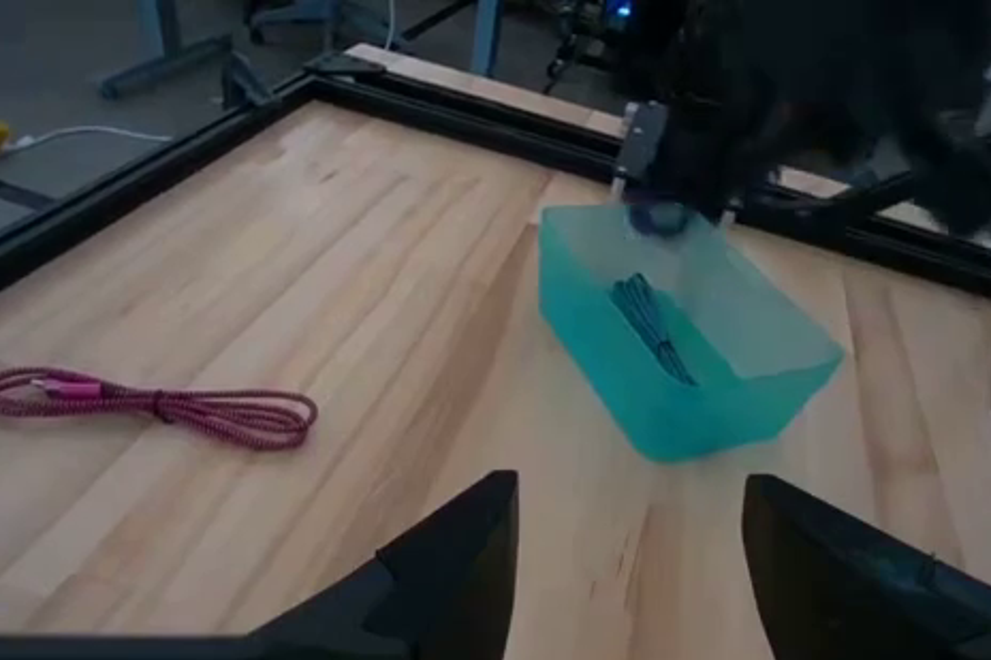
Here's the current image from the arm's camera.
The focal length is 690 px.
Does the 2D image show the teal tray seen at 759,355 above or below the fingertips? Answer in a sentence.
The teal tray seen at 759,355 appears above the fingertips in the 2D image.

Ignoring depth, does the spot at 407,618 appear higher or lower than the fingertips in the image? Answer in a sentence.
The spot at 407,618 is lower in the image.

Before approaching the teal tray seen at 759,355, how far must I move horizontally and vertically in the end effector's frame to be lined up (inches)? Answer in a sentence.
The sideways and vertical offset from the gripper's axis to the teal tray seen at 759,355 is 4.4 inches to the right and 3.2 inches down.

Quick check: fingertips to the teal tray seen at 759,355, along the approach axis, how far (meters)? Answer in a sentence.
Counting only the direction the gripper points, the teal tray seen at 759,355 is ahead of the jaw tips by 0.349 meters.

